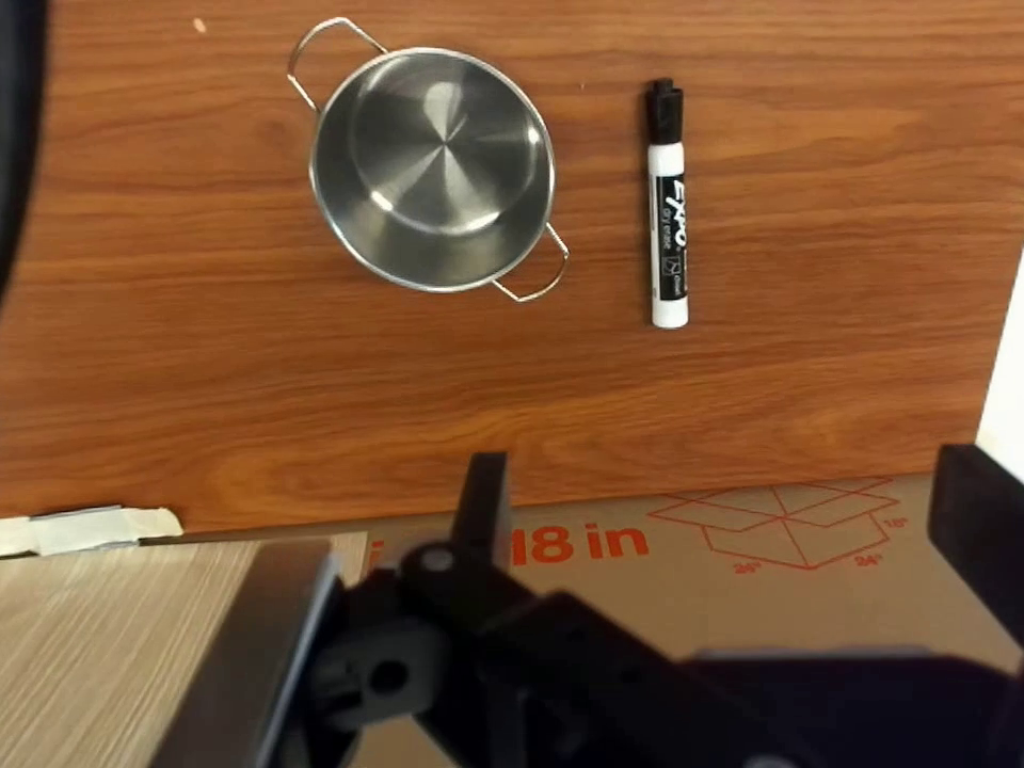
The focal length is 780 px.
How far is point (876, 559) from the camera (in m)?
0.43
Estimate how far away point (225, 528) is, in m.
0.46
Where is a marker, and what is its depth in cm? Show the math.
Pixel: (661, 97)
Edges: (663, 79), (670, 327)
Size in pixels = √((670 − 663)² + (327 − 79)²) = 248 px
Actual size ≈ 12.3 cm
Depth = focal length × actual size / size in pixels = 780 × 12.3 / 248 = 38.7 cm
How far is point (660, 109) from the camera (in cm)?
36.3
